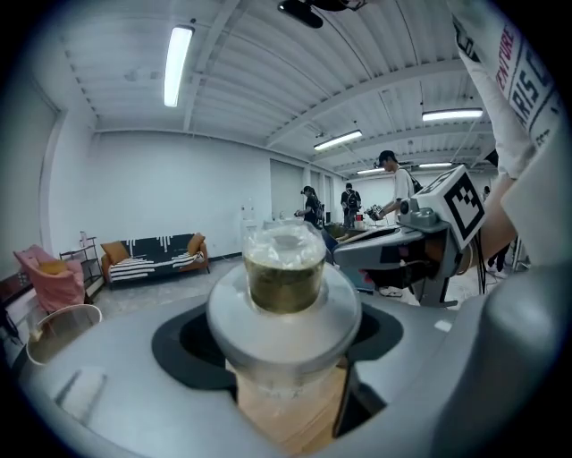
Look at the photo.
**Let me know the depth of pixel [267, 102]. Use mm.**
It's roughly 1843 mm from the lens.

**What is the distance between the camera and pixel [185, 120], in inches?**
Maybe 66.0 in.

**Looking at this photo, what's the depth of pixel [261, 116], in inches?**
Around 88.1 in.

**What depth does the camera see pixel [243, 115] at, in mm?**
That's 2150 mm.

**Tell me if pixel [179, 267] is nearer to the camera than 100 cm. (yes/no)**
No.

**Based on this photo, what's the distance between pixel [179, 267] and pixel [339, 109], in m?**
Roughly 3.898 m.

